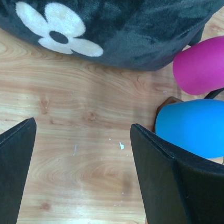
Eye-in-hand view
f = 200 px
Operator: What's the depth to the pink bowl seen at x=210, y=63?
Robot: 28.6 cm
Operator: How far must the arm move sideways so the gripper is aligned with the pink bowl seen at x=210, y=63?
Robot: right: 17.9 cm
